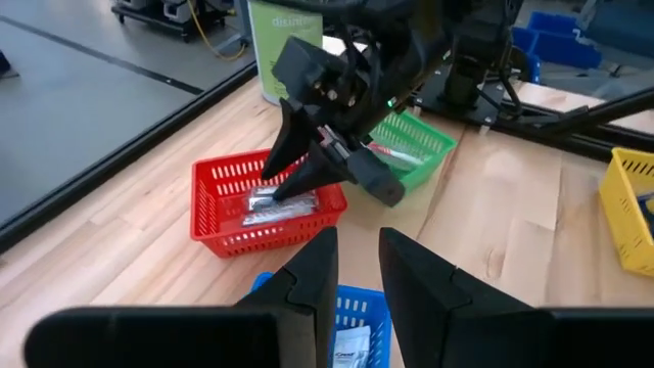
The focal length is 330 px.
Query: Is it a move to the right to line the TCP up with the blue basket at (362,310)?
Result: Yes
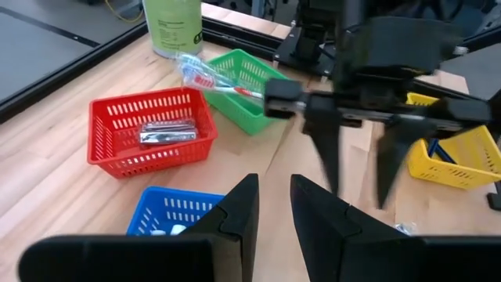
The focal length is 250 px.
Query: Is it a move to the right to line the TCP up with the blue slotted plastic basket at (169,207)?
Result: No
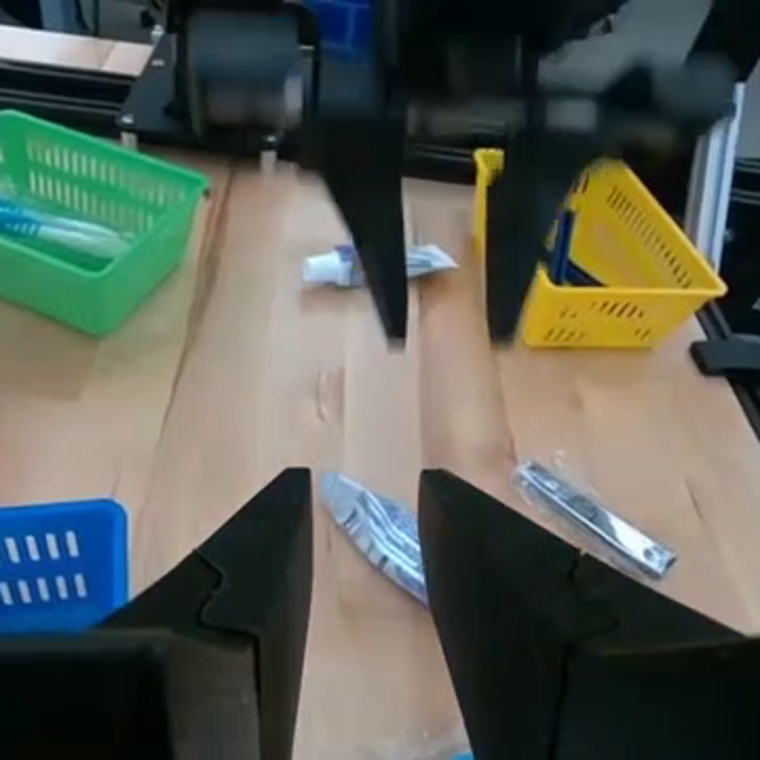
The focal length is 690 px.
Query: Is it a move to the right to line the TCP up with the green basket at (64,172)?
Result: No
